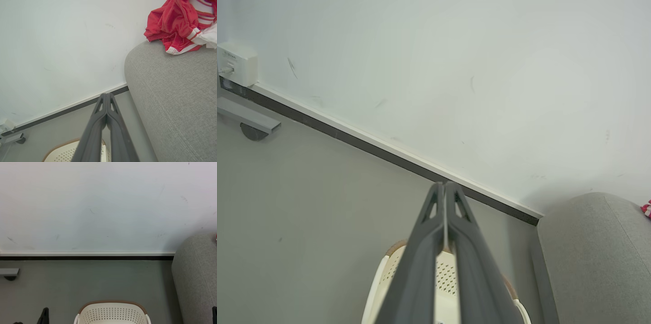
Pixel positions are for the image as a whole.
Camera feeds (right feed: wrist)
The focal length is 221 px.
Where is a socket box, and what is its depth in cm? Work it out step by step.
Position in the image: (235, 62)
Endpoints: (236, 44), (236, 83)
Size in pixels = 83 − 44 = 39 px
Real size ≈ 10.6 cm
Distance = focal length × real size / size in pixels = 221 × 10.6 / 39 = 60.1 cm
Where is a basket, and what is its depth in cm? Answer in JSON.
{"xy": [374, 288], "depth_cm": 33.2}
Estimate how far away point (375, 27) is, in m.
0.539
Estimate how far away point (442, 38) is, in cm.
53.8
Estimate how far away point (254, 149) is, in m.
0.590
